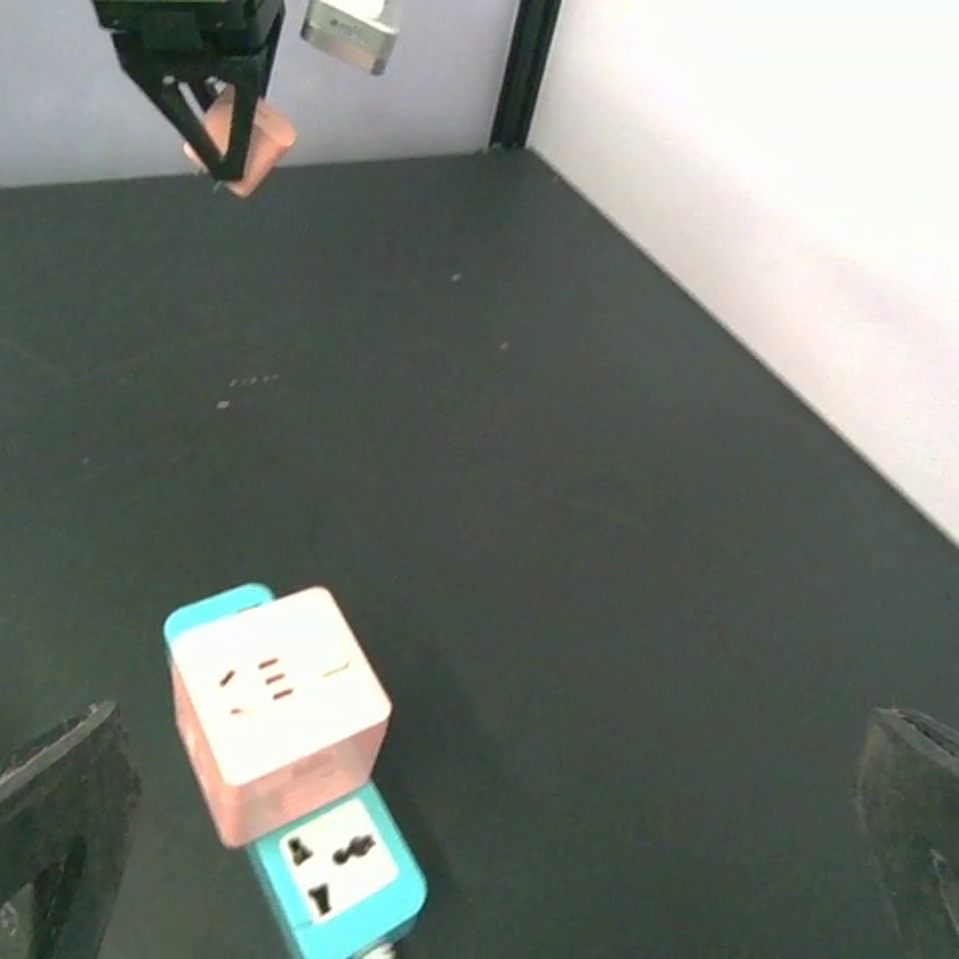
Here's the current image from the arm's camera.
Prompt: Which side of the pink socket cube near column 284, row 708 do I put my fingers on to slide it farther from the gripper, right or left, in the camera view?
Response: right

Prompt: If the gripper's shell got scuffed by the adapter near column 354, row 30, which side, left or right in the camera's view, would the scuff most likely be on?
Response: left

